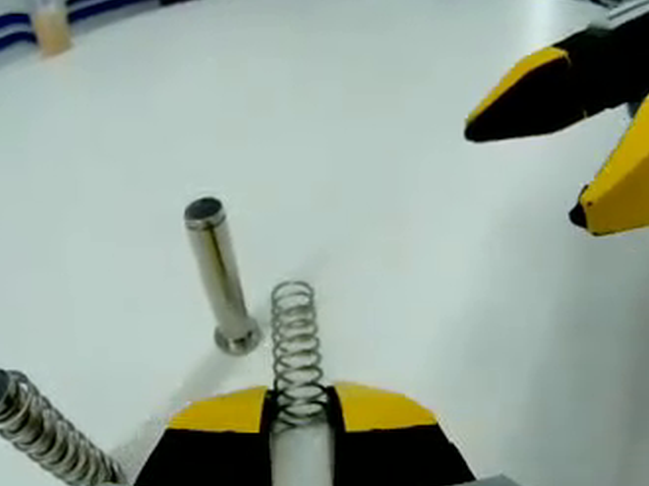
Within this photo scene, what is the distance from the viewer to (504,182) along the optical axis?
0.722 feet

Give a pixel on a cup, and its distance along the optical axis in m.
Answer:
(54, 22), 0.590 m

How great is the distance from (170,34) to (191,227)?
66.7 centimetres

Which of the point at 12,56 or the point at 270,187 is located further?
the point at 12,56

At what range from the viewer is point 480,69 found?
0.38 m

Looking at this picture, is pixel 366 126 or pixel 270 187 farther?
pixel 366 126

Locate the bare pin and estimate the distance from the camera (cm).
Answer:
(217, 276), 12.1 cm

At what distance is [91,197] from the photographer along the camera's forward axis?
0.738 feet

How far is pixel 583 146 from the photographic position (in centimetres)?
25.0

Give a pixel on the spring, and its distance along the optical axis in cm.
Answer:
(294, 339), 14.2 cm

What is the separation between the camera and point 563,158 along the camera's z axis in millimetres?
238

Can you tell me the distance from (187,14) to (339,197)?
842mm

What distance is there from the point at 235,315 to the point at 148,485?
75mm

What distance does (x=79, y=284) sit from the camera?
0.17 m

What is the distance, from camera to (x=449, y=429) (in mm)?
117

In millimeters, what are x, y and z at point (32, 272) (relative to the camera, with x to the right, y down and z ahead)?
(-146, 20, 174)

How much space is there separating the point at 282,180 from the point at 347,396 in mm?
152

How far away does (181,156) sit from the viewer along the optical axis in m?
0.26

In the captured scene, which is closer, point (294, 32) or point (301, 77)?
point (301, 77)

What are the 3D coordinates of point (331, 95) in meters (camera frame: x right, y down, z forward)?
(0.007, -0.121, 0.330)
